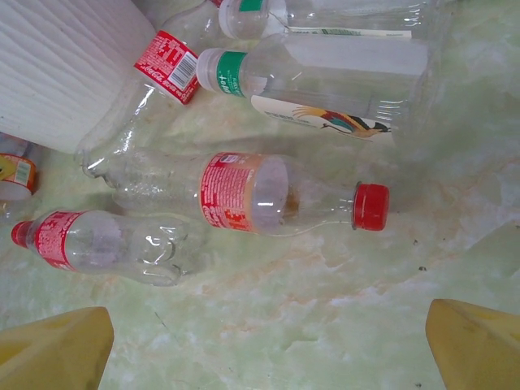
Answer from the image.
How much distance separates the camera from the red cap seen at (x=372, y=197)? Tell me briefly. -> The depth of the red cap seen at (x=372, y=197) is 19 centimetres.
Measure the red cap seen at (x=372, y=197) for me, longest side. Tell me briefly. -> The longest visible dimension of the red cap seen at (x=372, y=197) is 3 centimetres.
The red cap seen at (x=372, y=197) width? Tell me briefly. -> To grasp the red cap seen at (x=372, y=197), the gripper must open about 2 centimetres.
